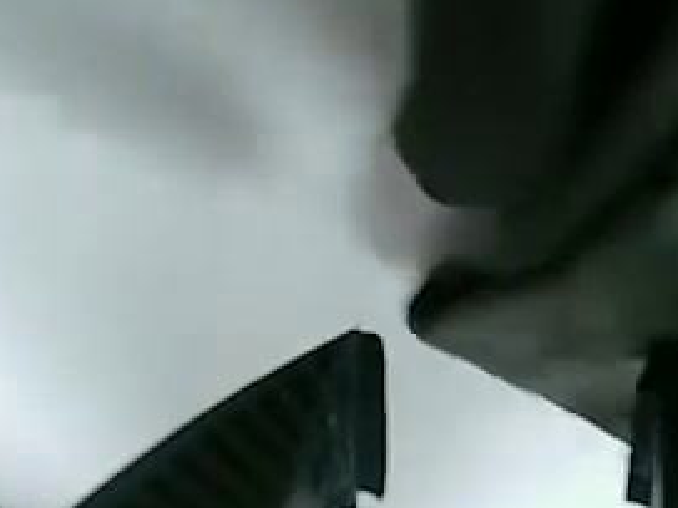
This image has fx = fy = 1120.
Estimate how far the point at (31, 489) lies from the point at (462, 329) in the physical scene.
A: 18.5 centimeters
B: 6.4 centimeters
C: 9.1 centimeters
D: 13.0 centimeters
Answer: C: 9.1 centimeters
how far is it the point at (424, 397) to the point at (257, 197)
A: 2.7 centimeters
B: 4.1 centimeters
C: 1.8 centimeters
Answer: B: 4.1 centimeters
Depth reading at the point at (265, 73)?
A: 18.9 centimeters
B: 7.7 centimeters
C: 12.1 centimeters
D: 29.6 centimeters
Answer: C: 12.1 centimeters
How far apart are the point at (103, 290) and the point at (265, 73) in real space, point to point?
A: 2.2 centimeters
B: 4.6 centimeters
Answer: B: 4.6 centimeters
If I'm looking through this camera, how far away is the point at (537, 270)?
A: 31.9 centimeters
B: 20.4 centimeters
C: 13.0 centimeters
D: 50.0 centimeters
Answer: C: 13.0 centimeters
